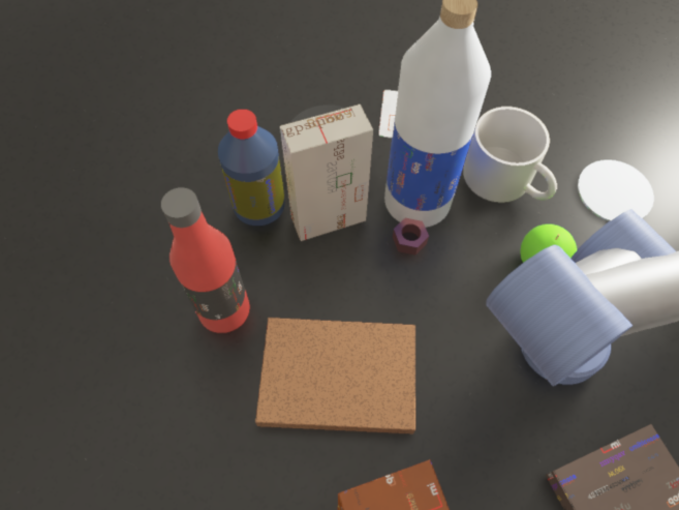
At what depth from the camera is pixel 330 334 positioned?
26.74 inches

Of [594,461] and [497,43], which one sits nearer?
[594,461]

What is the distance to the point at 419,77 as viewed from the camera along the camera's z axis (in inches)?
22.10

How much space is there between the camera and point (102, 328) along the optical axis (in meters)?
0.704

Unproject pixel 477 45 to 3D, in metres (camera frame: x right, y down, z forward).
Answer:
(0.128, -0.194, 0.548)

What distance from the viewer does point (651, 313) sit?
1.479 ft

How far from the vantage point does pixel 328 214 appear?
2.381 feet

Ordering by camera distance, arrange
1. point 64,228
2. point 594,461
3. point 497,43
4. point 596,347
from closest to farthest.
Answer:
point 596,347 → point 594,461 → point 64,228 → point 497,43

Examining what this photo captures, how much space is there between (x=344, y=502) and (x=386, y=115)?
58.0 cm

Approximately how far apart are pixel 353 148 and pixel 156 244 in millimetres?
291

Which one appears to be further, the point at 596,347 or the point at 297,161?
the point at 297,161

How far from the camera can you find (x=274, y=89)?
877 mm

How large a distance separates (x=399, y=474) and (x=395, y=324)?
278 millimetres

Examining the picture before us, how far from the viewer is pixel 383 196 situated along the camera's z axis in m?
0.791

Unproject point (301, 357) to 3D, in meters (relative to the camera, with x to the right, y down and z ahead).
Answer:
(-0.042, 0.113, 0.667)

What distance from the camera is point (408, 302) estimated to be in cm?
72.0

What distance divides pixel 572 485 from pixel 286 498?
0.288 metres
